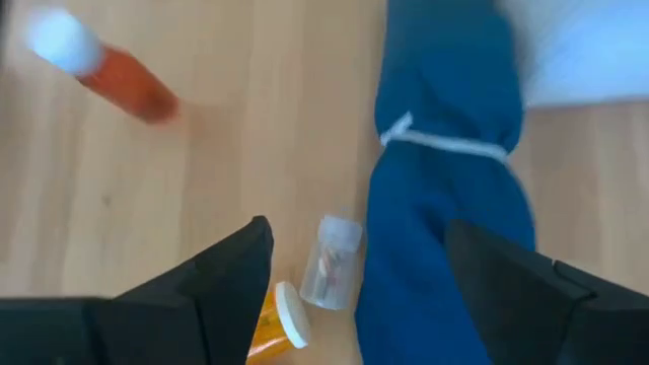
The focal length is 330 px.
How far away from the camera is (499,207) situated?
0.18 meters

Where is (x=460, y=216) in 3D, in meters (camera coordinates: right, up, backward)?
(0.076, -0.020, -0.181)

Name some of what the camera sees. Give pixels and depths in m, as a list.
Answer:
- blue cloth (446, 183): 0.185 m

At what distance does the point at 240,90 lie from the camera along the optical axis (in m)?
0.28

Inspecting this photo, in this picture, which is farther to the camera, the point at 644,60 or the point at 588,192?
the point at 588,192

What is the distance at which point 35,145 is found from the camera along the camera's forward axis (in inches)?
10.74

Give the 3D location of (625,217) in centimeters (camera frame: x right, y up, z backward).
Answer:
(23.2, -2.9, -24.8)

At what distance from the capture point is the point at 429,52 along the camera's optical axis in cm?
19.5

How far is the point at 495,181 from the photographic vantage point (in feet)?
0.61

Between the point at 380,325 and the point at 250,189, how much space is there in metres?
0.14

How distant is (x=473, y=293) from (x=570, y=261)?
0.702 ft

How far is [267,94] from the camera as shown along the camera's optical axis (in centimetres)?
27.6

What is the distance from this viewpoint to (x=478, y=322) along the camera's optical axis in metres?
0.09

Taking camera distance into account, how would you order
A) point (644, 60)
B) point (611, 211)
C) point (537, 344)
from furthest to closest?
1. point (611, 211)
2. point (644, 60)
3. point (537, 344)

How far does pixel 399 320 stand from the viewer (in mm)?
197

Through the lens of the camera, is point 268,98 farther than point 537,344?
Yes

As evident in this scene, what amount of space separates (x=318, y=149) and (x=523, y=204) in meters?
0.15

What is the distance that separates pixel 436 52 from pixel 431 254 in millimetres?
118
